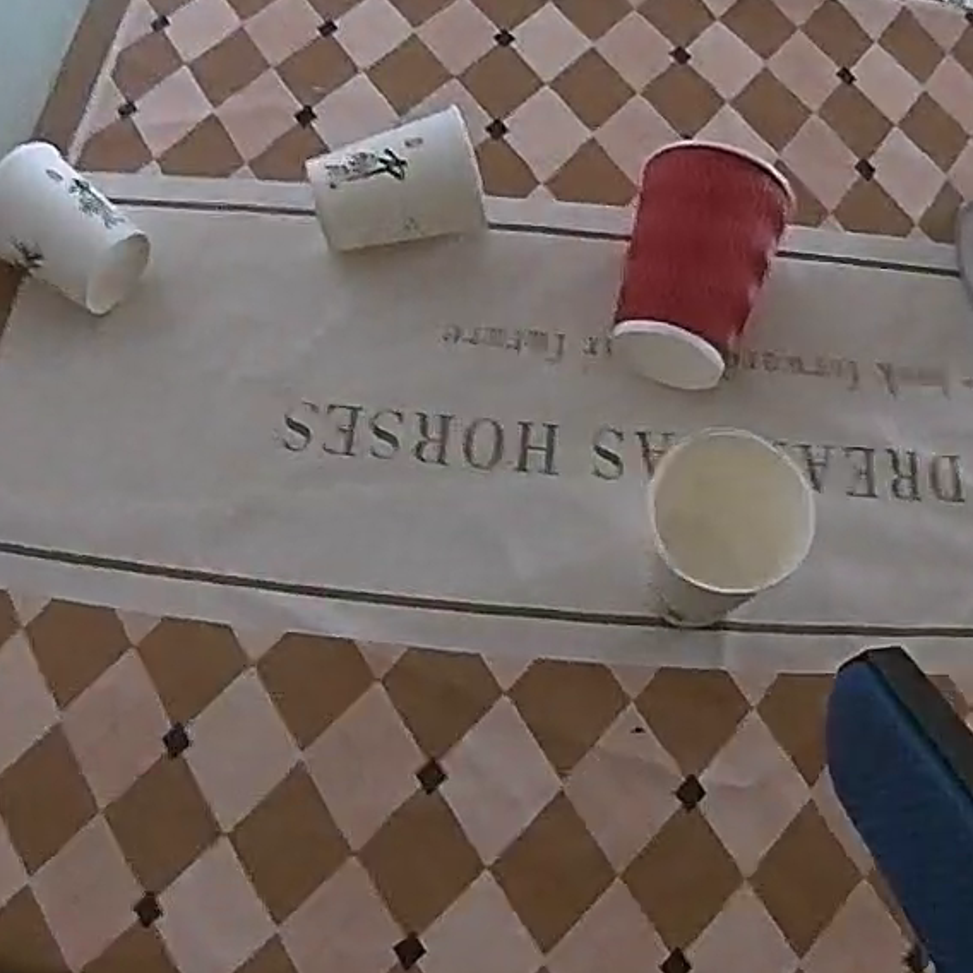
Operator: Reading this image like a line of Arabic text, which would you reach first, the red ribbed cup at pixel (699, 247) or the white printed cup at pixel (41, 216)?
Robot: The red ribbed cup.
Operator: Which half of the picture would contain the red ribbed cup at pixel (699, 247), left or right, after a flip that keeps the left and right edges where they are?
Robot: Right.
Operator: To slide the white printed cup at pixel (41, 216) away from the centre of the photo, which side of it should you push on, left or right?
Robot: Right.
